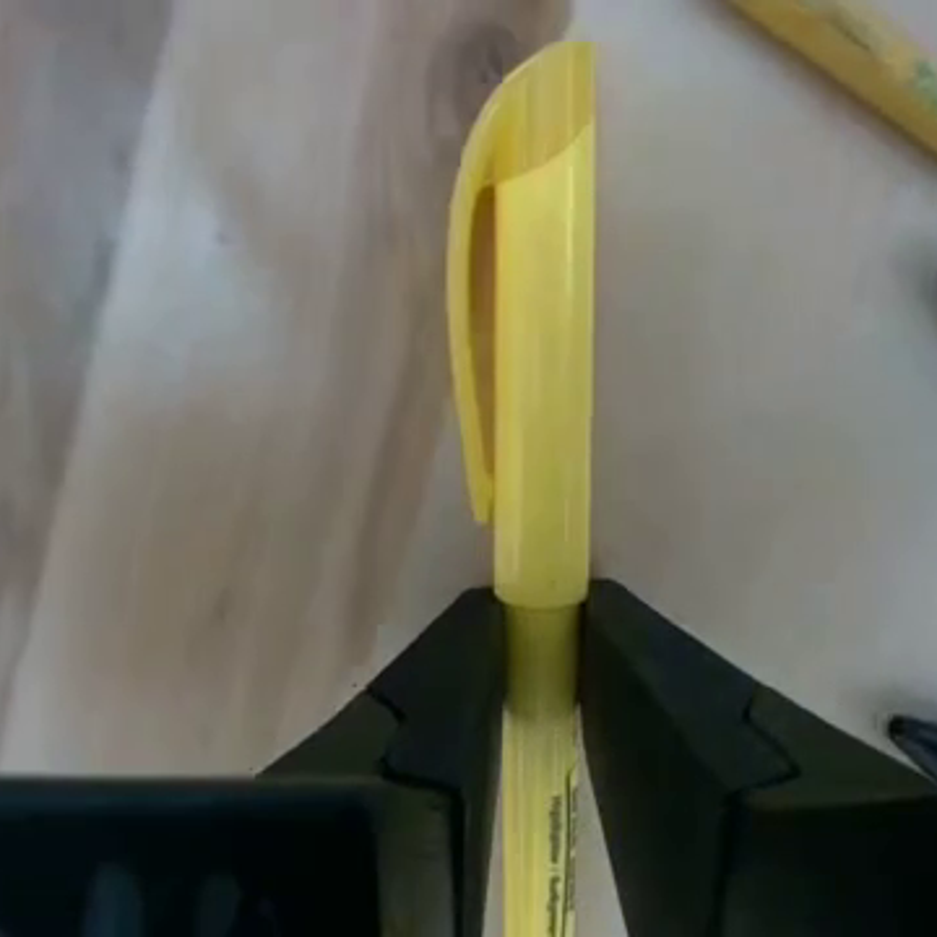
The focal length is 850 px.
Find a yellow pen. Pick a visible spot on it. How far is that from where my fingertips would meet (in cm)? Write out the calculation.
Where the fingertips would meet: at (545, 624), depth ≈ 11.0 cm
Yellow pen: at (545, 311), depth ≈ 9.1 cm
Forward = object depth - fingertip depth = 9.1 - 11.0 = -1.9 cm
Right of the fingertips ≈ -0.2 cm
Down from the fingertips ≈ -3.7 cm
Straight-line distance = sqrt(forward^2 + right^2 + down^2) = sqrt((-1.9)^2 + (-0.2)^2 + (-3.7)^2) = 4.2 cm
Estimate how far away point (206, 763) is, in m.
0.11
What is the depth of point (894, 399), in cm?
10.1
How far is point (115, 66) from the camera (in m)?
0.09
